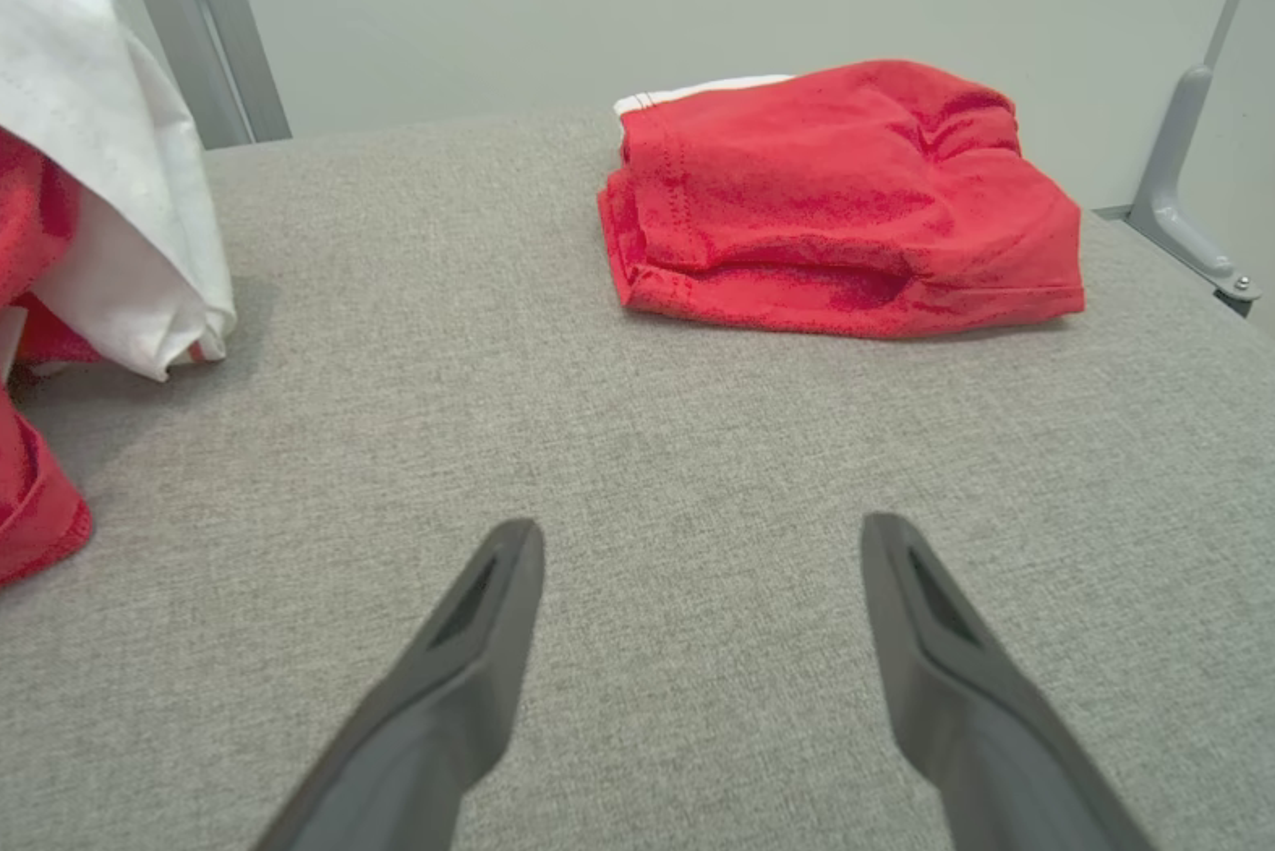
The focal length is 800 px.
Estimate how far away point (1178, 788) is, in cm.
17.0
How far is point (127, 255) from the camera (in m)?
0.218
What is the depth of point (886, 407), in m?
0.243
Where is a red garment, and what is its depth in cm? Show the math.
Pixel: (827, 201)
Edges: (602, 211), (1061, 192)
Size in pixels = √((1061 − 602)² + (211 − 192)²) = 459 px
True size ≈ 16.4 cm
Depth = focal length × true size / size in pixels = 800 × 16.4 / 459 = 28.6 cm
